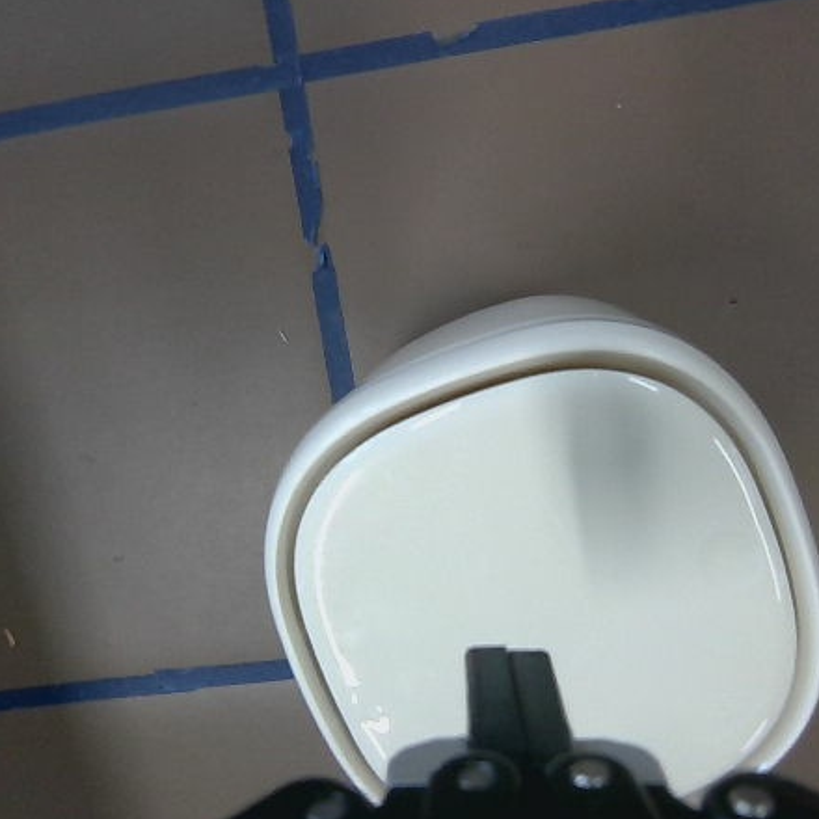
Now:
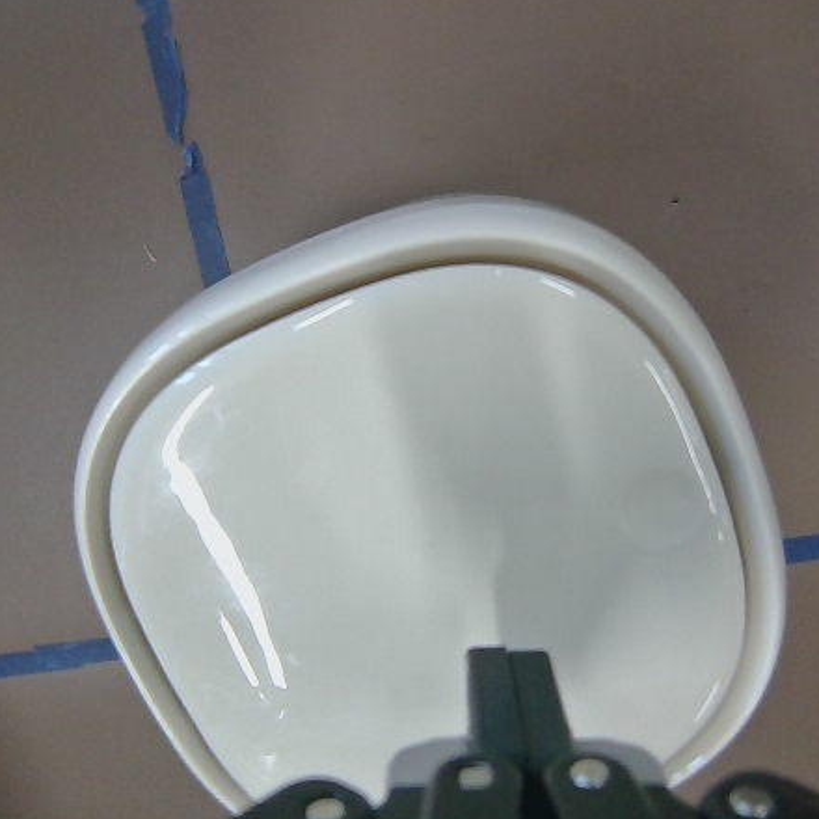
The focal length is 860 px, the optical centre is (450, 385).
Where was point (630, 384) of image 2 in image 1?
[708, 466]
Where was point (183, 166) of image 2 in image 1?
[315, 263]
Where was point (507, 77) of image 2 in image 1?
[591, 196]
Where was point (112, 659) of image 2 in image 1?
[222, 685]
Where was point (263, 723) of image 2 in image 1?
[401, 728]
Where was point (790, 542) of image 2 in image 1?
out of view
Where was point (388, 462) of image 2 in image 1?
[514, 520]
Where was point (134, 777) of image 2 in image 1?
[234, 794]
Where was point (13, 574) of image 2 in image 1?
[143, 605]
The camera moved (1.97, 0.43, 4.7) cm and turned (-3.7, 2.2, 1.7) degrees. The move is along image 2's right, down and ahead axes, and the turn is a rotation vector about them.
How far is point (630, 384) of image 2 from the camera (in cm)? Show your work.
In image 1: (708, 466)
Lens distortion: small
With the camera's turn undone = (708, 466) rotated by (3.7, -2.2, -1.7) degrees = (673, 403)
Disparity in x = 673 - 630 = 43 px
Pixels from centre = 673 - 450 = 223 px
Depth = (focal length * move right - pixels from centre * move ahead) / disparity = (860 * 1.97 - 223 * 4.7) / 43 = (1694.2 - 1048.1) / 43 = 646.1 / 43 = 15.0 cm
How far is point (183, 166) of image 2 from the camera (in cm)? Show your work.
In image 1: (315, 263)
Lens distortion: small
With the camera's turn undone = (315, 263) rotated by (3.7, -2.2, -1.7) degrees = (275, 209)
Disparity in x = 275 - 183 = 92 px
Pixels from centre = 275 - 450 = -175 px
Depth = (focal length * move right - pixels from centre * move ahead) / disparity = (860 * 1.97 - (-175) * 4.7) / 92 = (1694.2 - (-822.5)) / 92 = 2516.7 / 92 = 27.4 cm
